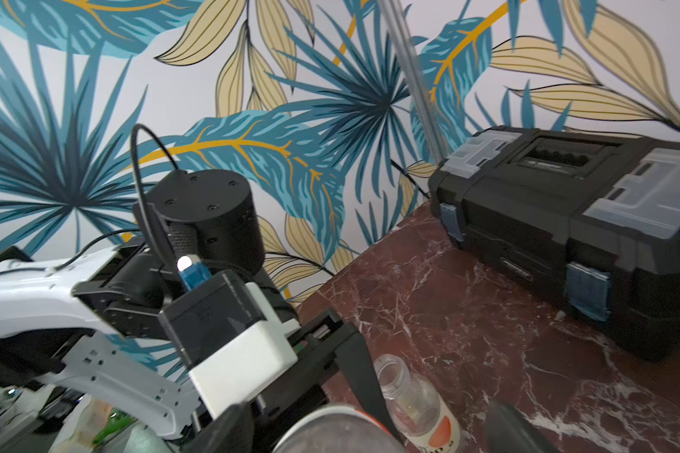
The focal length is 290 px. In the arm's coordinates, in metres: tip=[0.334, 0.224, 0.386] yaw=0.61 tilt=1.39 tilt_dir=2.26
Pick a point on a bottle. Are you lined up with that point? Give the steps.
Bottle: pixel (421, 414)
Going straight down, the gripper lands: below the picture
Offset right in the picture ~ -0.041 m
Offset up in the picture ~ 0.112 m
Picture right, in the arm's axes = (cos(yaw), sin(yaw)) = (cos(0.61), sin(0.61)) = (0.820, 0.573)
Picture up, in the arm's axes = (-sin(yaw), cos(yaw)) = (-0.573, 0.820)
Move = offset right * picture right + offset up * picture up = -0.041 * (0.820, 0.573) + 0.112 * (-0.573, 0.820) = (-0.098, 0.068) m
New position = tip + move = (0.334, 0.224) + (-0.098, 0.068) = (0.236, 0.292) m
Length of the move = sqrt((-0.098)**2 + 0.068**2) = 0.119 m
Lined up (within 0.02 m)? 0.119 >= 0.02, so no
